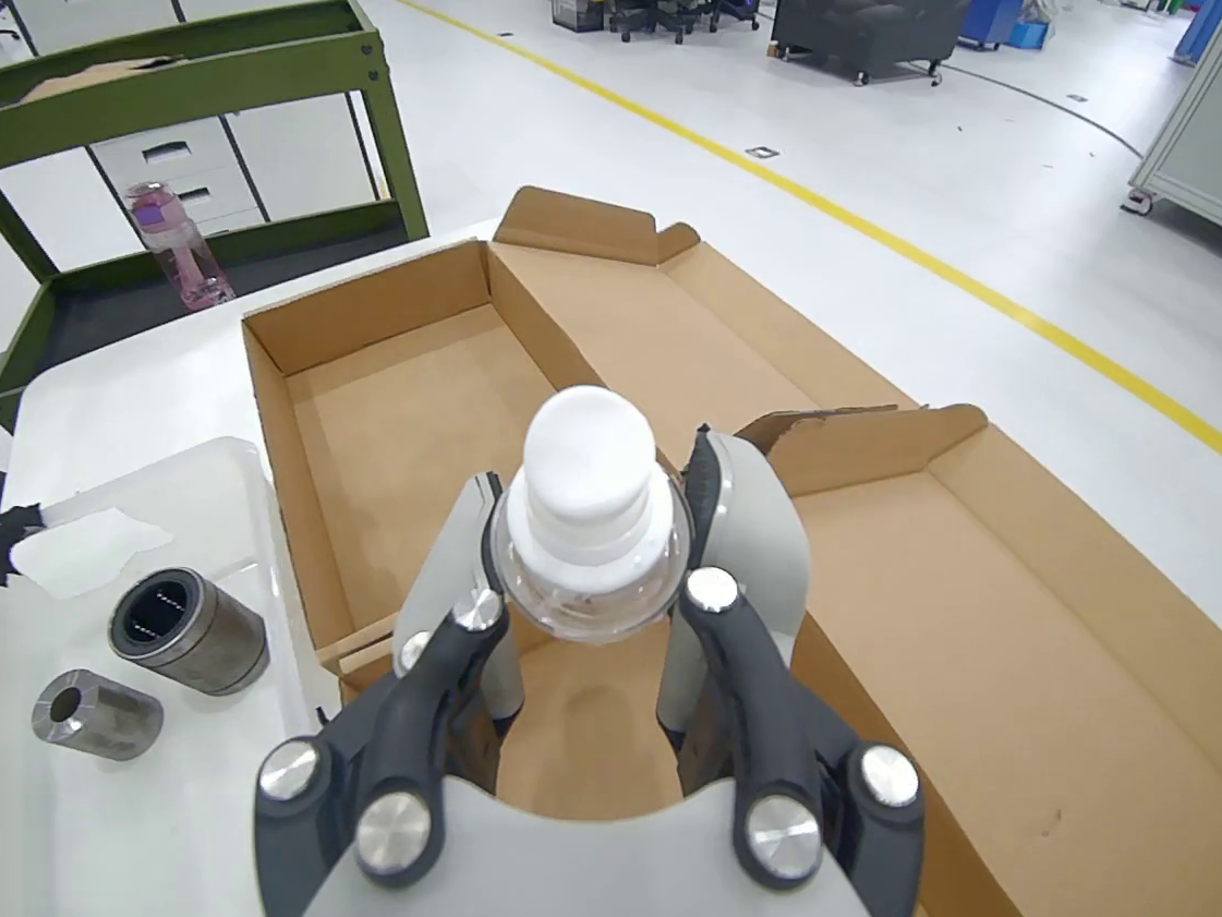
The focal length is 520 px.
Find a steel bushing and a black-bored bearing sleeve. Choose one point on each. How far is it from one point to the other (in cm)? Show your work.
Steel bushing: pixel (96, 713), depth ≈ 25.3 cm
Black-bored bearing sleeve: pixel (189, 632), depth ≈ 25.7 cm
Difference across the image ≈ 6.8 cm
Depth difference = 25.7 − 25.3 = 0.4 cm
Distance = √(difference across the image² + depth difference²) = √(6.8² + 0.4²) = 6.8 cm
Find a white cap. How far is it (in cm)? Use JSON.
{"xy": [592, 499], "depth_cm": 7.6}
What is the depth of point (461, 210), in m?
1.953
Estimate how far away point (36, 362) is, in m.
0.785
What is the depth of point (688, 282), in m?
0.559
